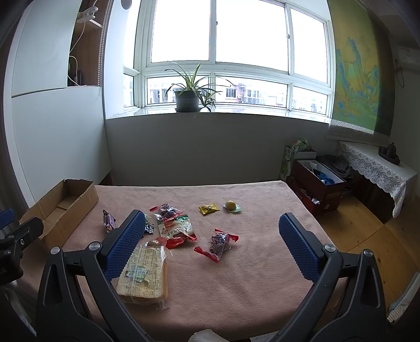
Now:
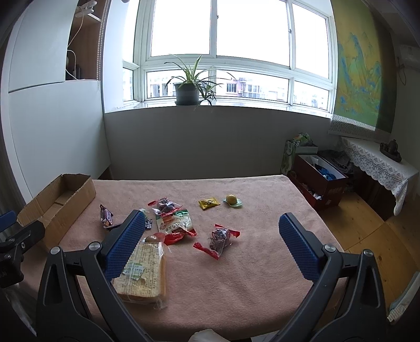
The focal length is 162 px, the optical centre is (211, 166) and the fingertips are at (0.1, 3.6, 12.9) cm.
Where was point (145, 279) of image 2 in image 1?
[148, 281]
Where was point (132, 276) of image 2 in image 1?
[136, 278]
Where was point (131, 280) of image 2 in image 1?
[135, 282]
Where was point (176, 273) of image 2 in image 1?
[177, 275]
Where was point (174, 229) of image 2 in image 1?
[176, 234]
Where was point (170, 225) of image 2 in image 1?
[171, 230]
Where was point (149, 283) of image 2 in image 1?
[152, 285]
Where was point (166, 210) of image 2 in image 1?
[167, 216]
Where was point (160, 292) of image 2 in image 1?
[162, 293]
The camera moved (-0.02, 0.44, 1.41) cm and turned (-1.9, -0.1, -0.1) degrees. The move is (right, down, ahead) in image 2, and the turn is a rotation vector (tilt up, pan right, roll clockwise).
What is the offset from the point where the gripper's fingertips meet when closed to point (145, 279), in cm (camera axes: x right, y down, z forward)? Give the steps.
Same point in image 1: (148, 281)
Lens distortion: too large to triangulate
Depth by eye ≈ 17.4 cm
Right of the camera ≈ -9.3 cm
Down from the camera ≈ 16.0 cm
Offset = (right, down, depth) - fingertips = (-9.3, 16.0, 17.4) - (0.1, 3.6, 12.9) = (-9.4, 12.4, 4.5) cm
Between the fingers? no
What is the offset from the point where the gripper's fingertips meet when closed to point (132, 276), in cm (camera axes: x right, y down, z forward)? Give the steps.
Same point in image 1: (136, 278)
Lens distortion: too large to triangulate
Depth by eye ≈ 17.2 cm
Right of the camera ≈ -11.3 cm
Down from the camera ≈ 15.9 cm
Offset = (right, down, depth) - fingertips = (-11.3, 15.9, 17.2) - (0.1, 3.6, 12.9) = (-11.4, 12.3, 4.3) cm
Between the fingers? no
